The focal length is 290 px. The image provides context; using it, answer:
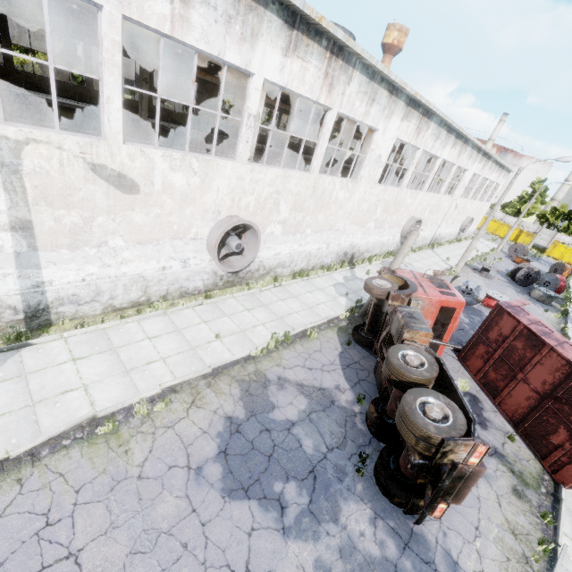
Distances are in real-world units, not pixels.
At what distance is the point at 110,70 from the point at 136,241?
14.4 ft

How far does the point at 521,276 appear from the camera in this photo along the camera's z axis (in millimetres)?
26969

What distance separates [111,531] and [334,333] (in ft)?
30.0

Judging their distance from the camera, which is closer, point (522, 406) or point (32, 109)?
point (522, 406)

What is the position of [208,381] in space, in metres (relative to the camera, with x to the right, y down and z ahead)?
(-2.28, 2.81, 8.43)

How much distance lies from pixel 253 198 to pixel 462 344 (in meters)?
12.4

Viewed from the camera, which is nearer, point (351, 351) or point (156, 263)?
point (156, 263)

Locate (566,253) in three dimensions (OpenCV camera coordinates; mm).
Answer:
(45984, -5354, 46938)

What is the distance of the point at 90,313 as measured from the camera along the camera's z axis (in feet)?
30.3

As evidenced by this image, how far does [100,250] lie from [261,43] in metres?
7.75

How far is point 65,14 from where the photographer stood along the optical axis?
17562 mm

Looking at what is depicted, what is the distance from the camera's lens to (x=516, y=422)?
33.3 feet

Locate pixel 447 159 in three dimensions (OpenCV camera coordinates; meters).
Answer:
(12.57, -9.85, 22.28)

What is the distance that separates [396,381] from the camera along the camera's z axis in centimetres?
724

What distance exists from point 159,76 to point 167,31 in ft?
3.14

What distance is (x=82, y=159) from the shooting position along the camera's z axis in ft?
23.1

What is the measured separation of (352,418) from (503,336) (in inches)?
288

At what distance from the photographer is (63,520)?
16.6 ft

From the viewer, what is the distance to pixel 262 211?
472 inches

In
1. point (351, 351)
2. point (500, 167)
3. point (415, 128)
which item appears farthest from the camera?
point (500, 167)

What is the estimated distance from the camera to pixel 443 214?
28906 mm

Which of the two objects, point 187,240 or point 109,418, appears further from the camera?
point 187,240

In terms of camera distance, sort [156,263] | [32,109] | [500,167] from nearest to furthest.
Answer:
[156,263]
[32,109]
[500,167]
